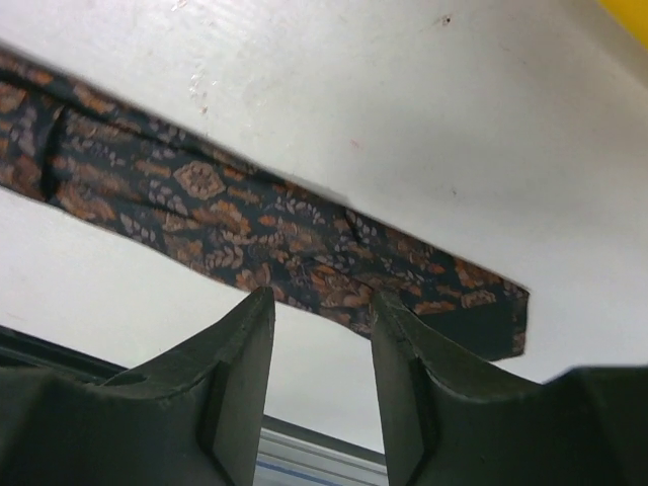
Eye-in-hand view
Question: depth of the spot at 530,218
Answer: 0.185 m.

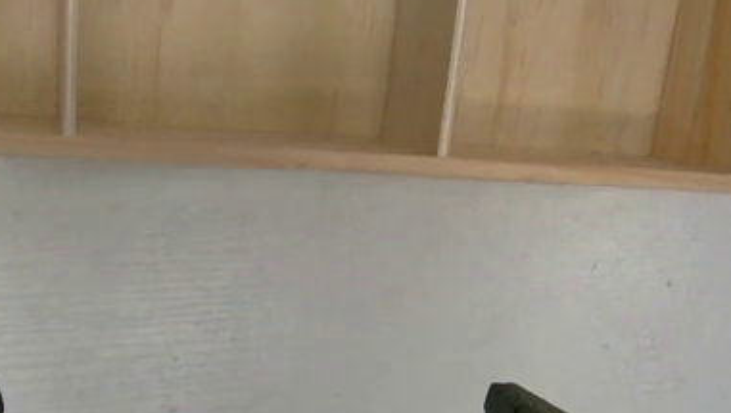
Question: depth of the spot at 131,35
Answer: 0.260 m.

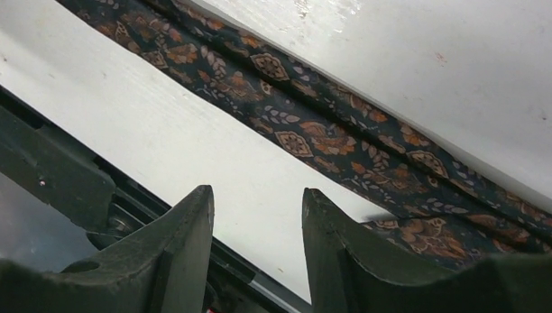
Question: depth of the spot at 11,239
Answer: 0.611 m.

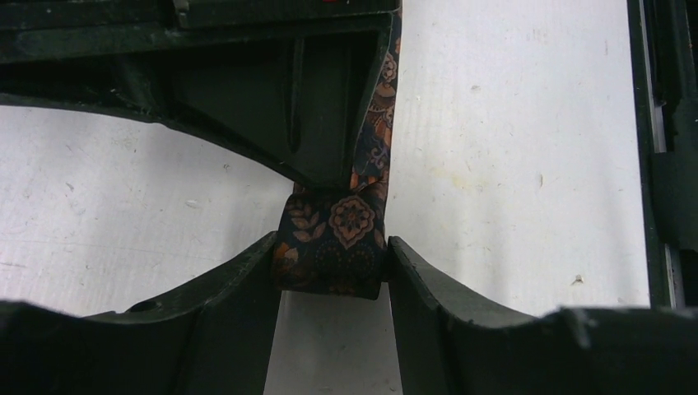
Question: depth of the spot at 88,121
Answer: 0.155 m.

